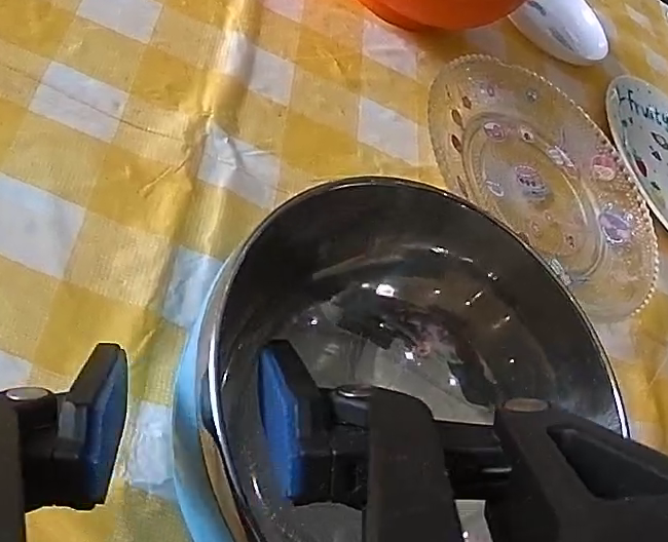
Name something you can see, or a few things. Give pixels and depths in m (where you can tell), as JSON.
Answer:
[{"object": "small white dish", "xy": [561, 22], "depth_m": 0.483}, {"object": "clear glass plate", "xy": [536, 181]}]

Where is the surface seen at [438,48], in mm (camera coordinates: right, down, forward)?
(56, -114, 386)

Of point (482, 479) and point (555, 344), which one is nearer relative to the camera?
point (482, 479)

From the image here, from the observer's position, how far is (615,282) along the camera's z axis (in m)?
0.355

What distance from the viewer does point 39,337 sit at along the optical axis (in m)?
0.204

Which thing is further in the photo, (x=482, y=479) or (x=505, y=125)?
(x=505, y=125)

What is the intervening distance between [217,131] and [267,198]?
1.22 inches

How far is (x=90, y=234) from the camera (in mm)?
228

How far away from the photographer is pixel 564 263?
34.3 cm

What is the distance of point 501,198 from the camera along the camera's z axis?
34.4cm

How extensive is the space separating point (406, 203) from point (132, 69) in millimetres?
130

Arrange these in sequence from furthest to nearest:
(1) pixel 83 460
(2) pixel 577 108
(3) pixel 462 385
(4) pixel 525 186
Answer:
(2) pixel 577 108
(4) pixel 525 186
(3) pixel 462 385
(1) pixel 83 460

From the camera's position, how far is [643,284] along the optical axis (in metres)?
0.356

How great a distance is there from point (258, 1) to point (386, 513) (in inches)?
11.52

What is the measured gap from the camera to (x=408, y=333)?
204 mm

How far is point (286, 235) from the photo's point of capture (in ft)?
0.580

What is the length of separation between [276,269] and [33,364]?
0.251ft

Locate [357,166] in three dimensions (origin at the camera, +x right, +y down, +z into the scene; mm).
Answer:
(10, -41, 307)
